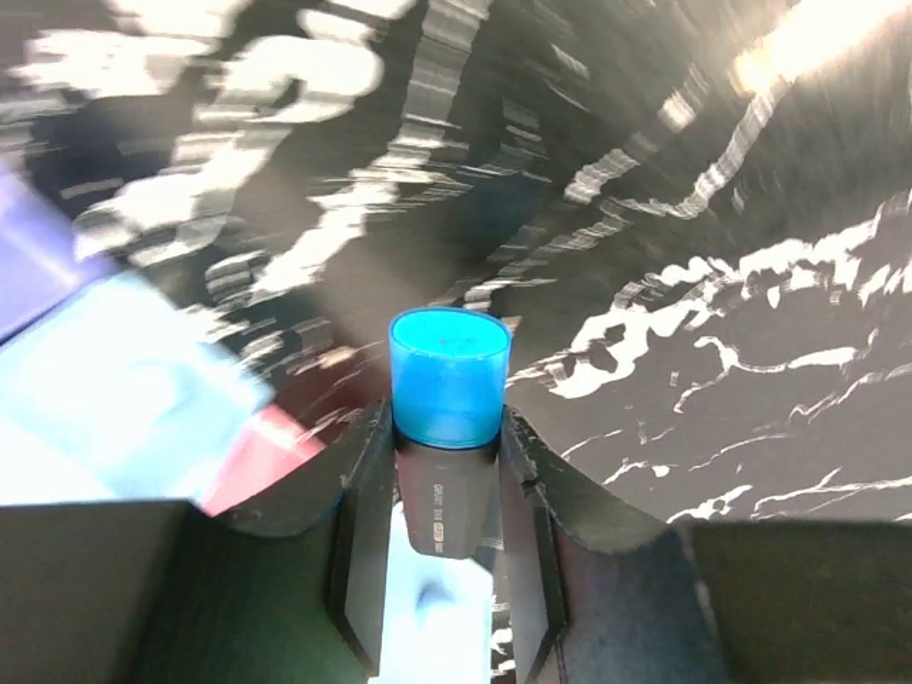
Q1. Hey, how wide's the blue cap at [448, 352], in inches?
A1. 1.0

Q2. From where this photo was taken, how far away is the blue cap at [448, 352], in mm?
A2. 119

